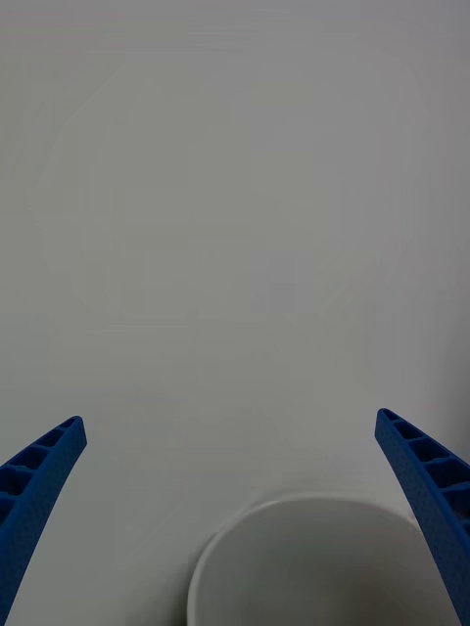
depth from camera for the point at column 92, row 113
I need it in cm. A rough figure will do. 25 centimetres, roughly.
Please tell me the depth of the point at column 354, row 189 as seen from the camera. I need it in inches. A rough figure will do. It's 17 inches away.
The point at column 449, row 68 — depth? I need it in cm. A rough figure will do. It's roughly 57 centimetres from the lens.
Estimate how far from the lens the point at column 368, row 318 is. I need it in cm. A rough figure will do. Roughly 48 centimetres.
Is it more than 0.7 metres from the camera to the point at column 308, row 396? No
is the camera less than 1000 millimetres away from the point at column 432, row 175 Yes
